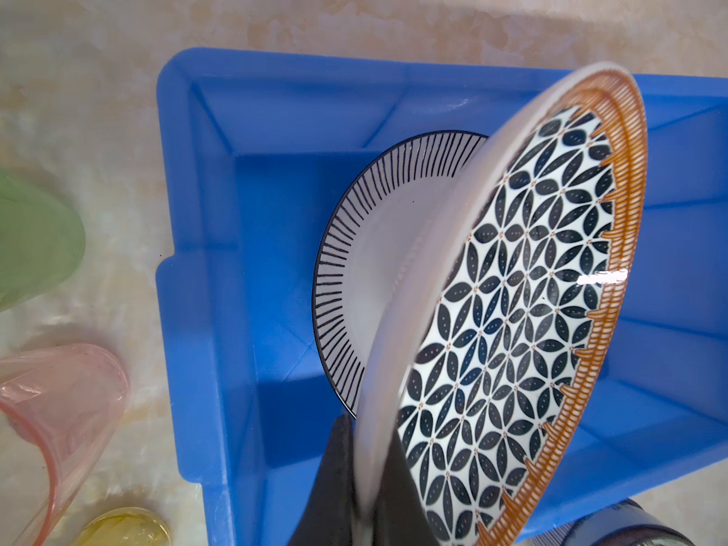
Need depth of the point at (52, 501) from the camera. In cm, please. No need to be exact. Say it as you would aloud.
twelve centimetres

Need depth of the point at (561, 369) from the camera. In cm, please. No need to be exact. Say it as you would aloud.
twenty-one centimetres

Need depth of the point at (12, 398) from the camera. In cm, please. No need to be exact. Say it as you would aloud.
twelve centimetres

